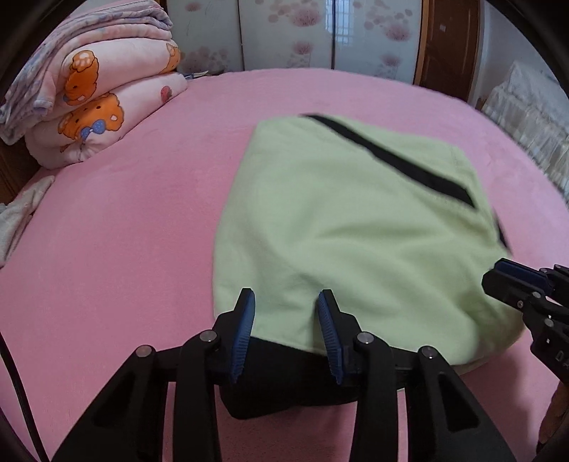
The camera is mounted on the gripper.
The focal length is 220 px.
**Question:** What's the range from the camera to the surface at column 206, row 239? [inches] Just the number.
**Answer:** 8.0

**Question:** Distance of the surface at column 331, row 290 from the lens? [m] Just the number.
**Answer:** 0.121

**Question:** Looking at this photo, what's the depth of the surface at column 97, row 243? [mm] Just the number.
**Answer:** 202

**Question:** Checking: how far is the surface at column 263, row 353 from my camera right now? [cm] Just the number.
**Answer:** 10.6

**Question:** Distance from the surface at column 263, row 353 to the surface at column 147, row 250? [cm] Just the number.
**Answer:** 16.4

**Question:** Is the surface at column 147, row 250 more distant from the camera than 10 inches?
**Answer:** no

